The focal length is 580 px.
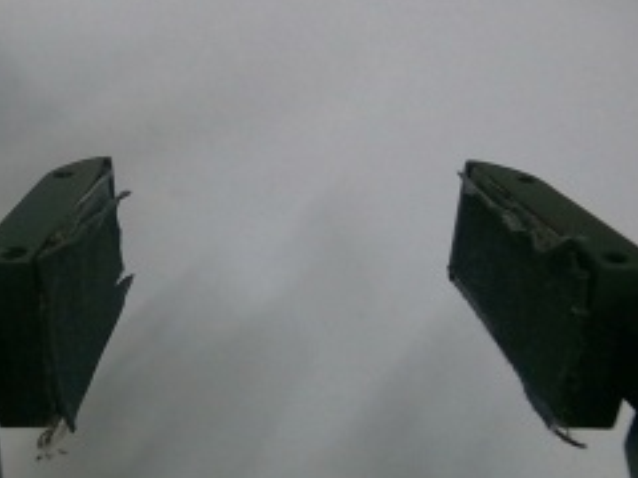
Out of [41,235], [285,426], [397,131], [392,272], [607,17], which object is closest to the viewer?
[41,235]

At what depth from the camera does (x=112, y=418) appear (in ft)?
0.360

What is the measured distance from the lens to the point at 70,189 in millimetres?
85

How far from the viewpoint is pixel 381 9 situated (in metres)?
0.199

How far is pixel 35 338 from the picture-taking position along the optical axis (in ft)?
0.226

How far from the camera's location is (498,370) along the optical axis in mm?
136

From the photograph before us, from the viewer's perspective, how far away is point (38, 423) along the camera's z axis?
0.072m

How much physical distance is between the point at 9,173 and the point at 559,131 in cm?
15.8

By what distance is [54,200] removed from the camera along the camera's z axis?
8.1cm

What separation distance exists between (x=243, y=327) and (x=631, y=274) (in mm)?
76

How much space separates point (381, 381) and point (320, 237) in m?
0.037

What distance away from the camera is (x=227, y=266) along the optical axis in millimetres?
133

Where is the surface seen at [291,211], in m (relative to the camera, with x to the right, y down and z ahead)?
(-0.007, -0.007, 0.146)

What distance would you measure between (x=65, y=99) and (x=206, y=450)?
0.099 meters

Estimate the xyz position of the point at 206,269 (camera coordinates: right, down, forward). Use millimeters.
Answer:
(-26, 7, 131)

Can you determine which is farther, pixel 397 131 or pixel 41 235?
pixel 397 131

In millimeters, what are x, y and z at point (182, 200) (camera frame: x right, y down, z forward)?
(-34, -10, 140)

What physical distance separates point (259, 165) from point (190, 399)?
0.064 metres

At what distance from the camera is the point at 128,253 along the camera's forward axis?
0.129m

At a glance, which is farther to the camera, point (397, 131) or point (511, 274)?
point (397, 131)

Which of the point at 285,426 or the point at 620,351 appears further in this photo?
the point at 285,426

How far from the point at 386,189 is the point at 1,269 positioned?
10.8 centimetres

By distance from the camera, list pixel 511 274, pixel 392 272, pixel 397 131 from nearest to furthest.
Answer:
pixel 511 274 < pixel 392 272 < pixel 397 131
